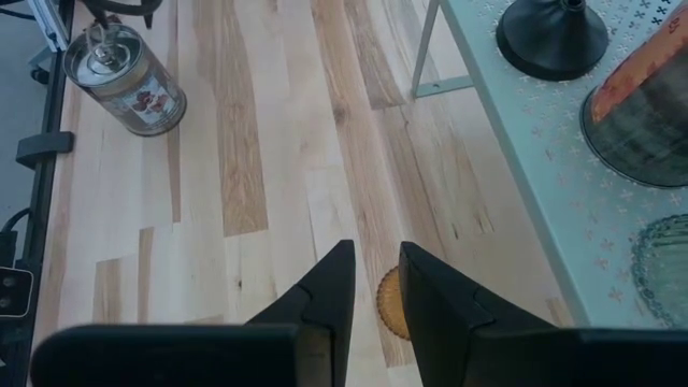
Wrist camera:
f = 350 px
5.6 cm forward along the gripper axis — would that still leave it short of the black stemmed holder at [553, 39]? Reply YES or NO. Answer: YES
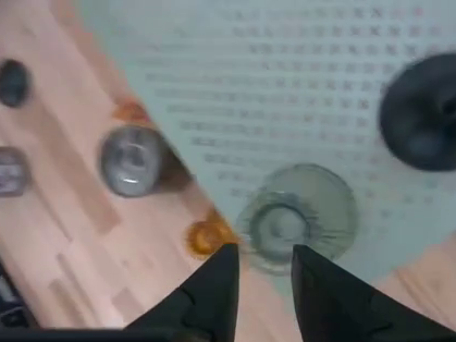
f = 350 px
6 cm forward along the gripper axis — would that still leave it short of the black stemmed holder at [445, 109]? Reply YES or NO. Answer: YES
